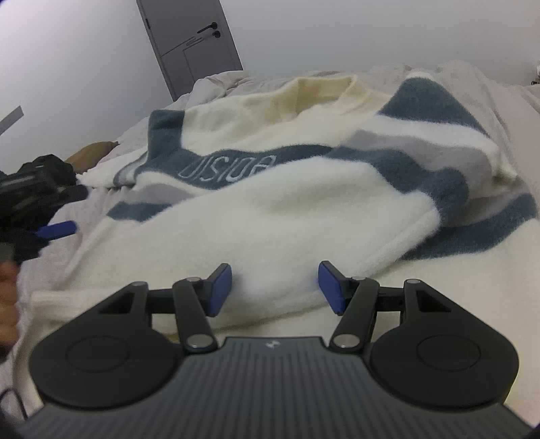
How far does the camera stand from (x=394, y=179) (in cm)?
18.5

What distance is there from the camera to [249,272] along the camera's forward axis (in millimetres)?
162

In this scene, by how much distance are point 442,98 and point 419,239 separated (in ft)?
0.59

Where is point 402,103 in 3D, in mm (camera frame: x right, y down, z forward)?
(145, -128, 244)

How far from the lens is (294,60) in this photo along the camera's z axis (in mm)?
1155

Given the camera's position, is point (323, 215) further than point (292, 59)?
No

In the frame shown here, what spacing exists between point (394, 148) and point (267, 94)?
0.30 metres

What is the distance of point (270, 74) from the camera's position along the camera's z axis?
1.29 metres

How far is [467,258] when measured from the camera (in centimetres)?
13.3

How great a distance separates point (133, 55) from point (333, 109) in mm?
2068

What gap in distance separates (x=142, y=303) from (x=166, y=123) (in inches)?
16.50

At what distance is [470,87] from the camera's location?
0.34 meters

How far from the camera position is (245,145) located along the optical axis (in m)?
0.36

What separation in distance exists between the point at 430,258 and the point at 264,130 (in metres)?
0.33

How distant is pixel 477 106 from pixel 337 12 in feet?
3.03

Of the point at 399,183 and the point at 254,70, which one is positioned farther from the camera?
the point at 254,70

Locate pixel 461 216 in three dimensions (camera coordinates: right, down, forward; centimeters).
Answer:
(14.3, 0.2, 15.6)

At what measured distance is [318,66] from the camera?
3.623 ft

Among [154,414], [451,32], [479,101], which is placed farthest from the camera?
[451,32]

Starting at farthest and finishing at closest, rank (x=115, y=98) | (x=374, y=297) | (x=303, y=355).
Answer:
(x=115, y=98) → (x=374, y=297) → (x=303, y=355)

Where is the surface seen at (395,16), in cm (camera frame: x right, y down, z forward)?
(49.7, -82.6, 71.9)

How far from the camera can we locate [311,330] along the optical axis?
0.13 meters

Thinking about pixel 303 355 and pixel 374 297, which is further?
pixel 374 297
